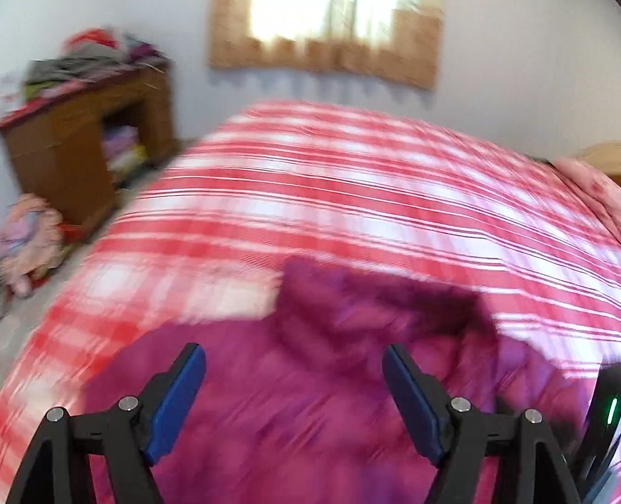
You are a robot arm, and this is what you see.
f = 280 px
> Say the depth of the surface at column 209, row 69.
152.8 cm.
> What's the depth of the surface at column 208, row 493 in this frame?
11.3 cm.
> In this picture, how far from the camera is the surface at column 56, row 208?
94.6 cm.
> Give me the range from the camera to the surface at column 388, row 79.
150.6 cm.
